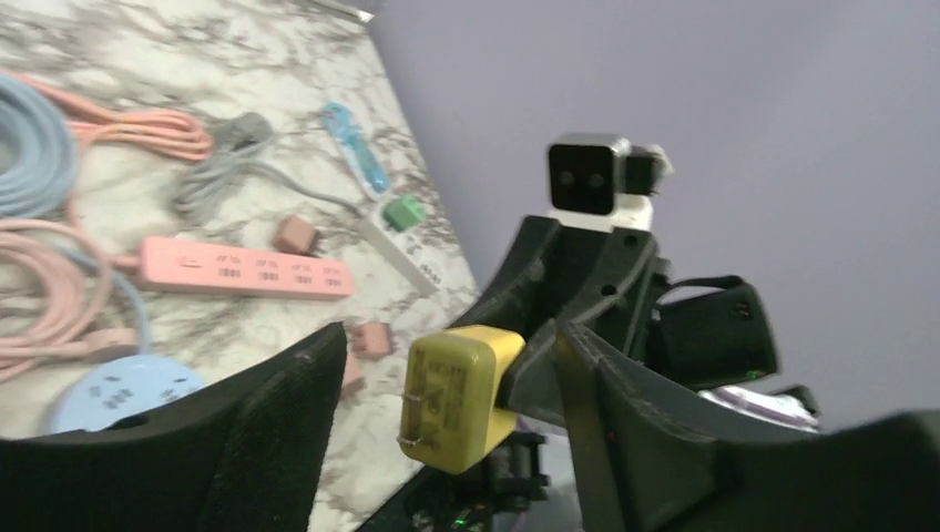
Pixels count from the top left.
If the rule is 'grab the blue round power strip unless it is closer to the camera than the yellow plug', should the blue round power strip be grabbed? yes
If the photo were cut along a vertical line running between the yellow plug and the blue round power strip, which piece would hold the blue round power strip, the left or right one? left
Would a robot be mistaken if it reported that the yellow plug appears right of the blue round power strip in the camera image? no
Which would a lidar pulse from the camera bounce back from sooner: the yellow plug or the blue round power strip? the yellow plug
